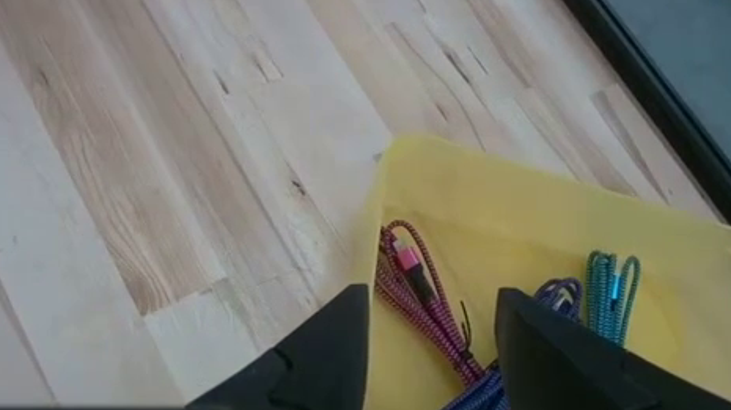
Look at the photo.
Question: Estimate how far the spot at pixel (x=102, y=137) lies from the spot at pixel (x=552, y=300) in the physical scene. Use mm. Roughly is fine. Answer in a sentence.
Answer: It comes to 251 mm.

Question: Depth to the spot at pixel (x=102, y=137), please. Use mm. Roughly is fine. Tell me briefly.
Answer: Roughly 269 mm from the viewpoint.

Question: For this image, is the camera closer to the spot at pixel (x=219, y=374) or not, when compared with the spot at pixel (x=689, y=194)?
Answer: Yes

